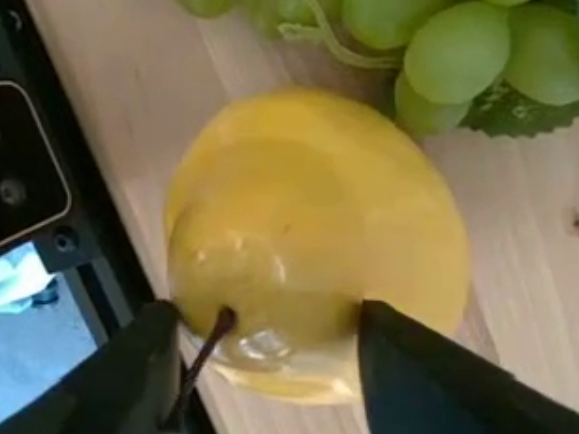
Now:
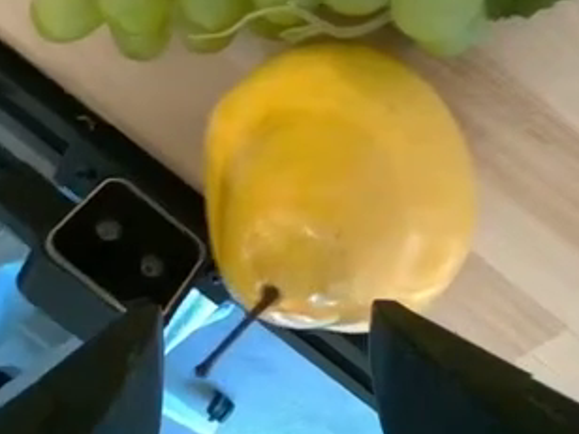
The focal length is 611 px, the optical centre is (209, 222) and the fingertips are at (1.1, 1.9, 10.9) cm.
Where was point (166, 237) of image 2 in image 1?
[37, 169]
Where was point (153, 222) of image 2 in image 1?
[33, 150]
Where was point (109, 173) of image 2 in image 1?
[12, 77]
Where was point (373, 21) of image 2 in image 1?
[378, 59]
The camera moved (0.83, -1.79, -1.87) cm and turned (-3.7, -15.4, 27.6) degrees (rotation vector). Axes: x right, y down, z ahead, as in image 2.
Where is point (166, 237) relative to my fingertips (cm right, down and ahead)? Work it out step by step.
In image 1: (37, 169)
Lens distortion: small
Without the rotation = (37, 169) rotated by (3.7, 15.4, -27.6) degrees = (185, 178)
Disparity in y = 178 - 237 = -59 px
Pixels from centre = 178 - 222 = -44 px
Depth = (focal length * move down - pixels from centre * move ahead) / disparity = (611 * (-1.79) - (-44) * (-1.87)) / (-59) = (-1093.69 - 82.28) / (-59) = -1175.97 / (-59) = 19.9 cm
Right of the camera = (x - centre x) * depth / focal length = (166 - 209) * 19.9 / 611 = -1.4 cm
Down from the camera = (y - centre y) * depth / focal length = (237 - 222) * 19.9 / 611 = 0.5 cm
From the fingertips = (right, down, depth) - fingertips = (-1.4, 0.5, 19.9) - (1.1, 1.9, 10.9) = (-2.5, -1.4, 9.0) cm
Between the fingers? no
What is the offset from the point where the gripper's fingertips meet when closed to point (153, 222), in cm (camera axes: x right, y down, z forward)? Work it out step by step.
In image 1: (33, 150)
Lens distortion: small
Without the rotation = (33, 150) rotated by (3.7, 15.4, -27.6) degrees = (174, 164)
Disparity in y = 164 - 222 = -58 px
Pixels from centre = 164 - 222 = -58 px
Depth = (focal length * move down - pixels from centre * move ahead) / disparity = (611 * (-1.79) - (-58) * (-1.87)) / (-58) = (-1093.69 - 108.46) / (-58) = -1202.15 / (-58) = 20.7 cm
Right of the camera = (x - centre x) * depth / focal length = (153 - 209) * 20.7 / 611 = -1.9 cm
Down from the camera = (y - centre y) * depth / focal length = (222 - 222) * 20.7 / 611 = 0.0 cm
From the fingertips = (right, down, depth) - fingertips = (-1.9, 0.0, 20.7) - (1.1, 1.9, 10.9) = (-3.0, -1.9, 9.8) cm
Between the fingers? no
